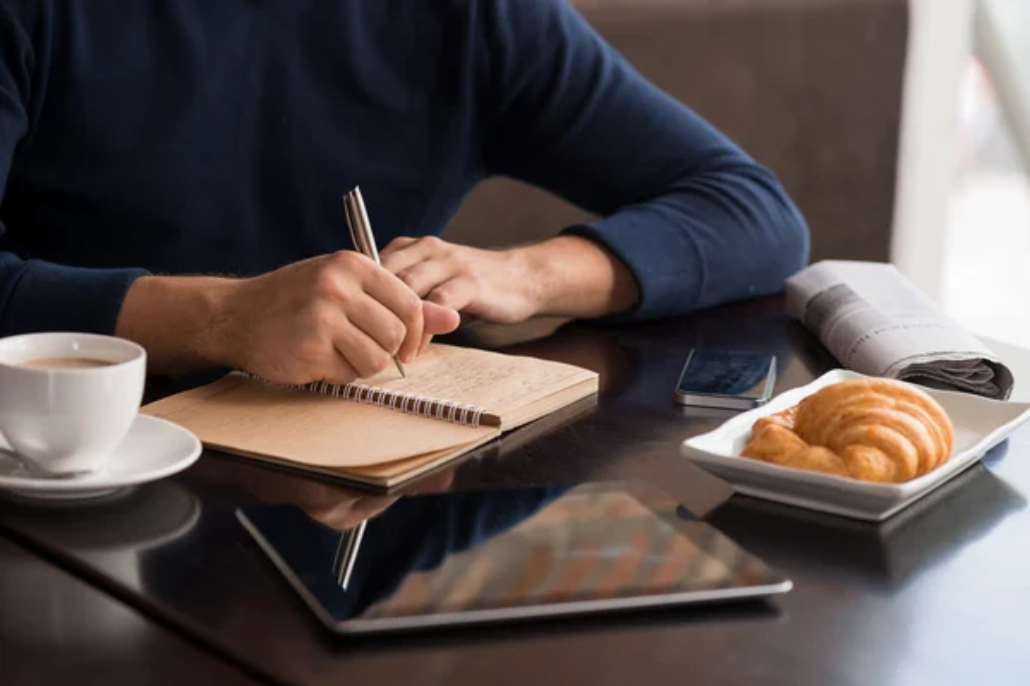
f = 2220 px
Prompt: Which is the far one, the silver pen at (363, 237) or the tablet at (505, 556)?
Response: The silver pen

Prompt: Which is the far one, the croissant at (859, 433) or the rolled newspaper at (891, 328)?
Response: The rolled newspaper

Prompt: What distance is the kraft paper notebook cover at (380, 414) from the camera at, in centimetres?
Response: 122.9 cm

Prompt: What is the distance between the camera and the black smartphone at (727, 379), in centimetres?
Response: 131.7 cm

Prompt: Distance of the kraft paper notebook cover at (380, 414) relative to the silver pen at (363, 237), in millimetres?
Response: 149 mm

